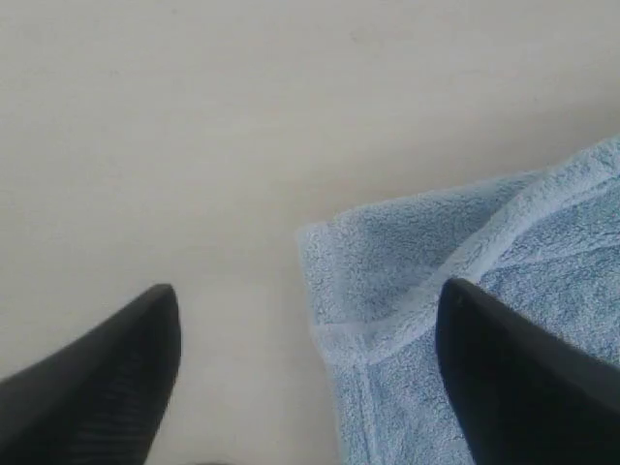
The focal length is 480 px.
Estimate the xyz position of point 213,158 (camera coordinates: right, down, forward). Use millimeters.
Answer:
(-62, -34, 313)

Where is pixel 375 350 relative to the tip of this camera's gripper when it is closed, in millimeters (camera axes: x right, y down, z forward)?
(36, 46, 146)

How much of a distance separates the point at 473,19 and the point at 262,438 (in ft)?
0.881

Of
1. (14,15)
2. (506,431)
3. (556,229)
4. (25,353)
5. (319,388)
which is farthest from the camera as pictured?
(14,15)

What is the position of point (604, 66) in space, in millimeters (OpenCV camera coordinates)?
(151, -74, 245)

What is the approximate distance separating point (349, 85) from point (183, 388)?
214mm

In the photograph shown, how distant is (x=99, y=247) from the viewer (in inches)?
13.05

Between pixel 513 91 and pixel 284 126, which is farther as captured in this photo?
pixel 284 126

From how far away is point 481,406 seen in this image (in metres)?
0.097

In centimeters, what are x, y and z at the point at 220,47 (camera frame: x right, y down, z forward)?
(-5.9, -10.9, 32.1)

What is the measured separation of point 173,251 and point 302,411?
128mm

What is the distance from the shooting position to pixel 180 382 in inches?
11.89

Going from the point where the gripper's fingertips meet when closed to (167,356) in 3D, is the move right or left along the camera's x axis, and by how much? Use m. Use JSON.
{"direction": "left", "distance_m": 0.034}

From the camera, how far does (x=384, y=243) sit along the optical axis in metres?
0.272

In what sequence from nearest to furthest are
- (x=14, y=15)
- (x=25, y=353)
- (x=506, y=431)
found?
(x=506, y=431), (x=25, y=353), (x=14, y=15)

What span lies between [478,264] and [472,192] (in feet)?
0.128

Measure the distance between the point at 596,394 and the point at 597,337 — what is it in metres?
0.195

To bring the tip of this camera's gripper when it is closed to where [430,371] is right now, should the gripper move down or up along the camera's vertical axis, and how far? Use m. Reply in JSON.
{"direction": "down", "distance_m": 0.054}

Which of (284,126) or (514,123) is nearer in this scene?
(514,123)

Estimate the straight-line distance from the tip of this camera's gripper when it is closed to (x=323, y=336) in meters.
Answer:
0.163

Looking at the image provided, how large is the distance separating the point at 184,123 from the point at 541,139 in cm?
21.8

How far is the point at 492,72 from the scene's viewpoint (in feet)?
0.862

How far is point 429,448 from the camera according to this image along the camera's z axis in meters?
0.251

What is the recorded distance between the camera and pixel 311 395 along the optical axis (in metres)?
0.275

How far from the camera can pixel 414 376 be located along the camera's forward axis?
258 millimetres

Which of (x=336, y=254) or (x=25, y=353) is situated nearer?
(x=336, y=254)

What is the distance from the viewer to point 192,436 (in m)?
0.295
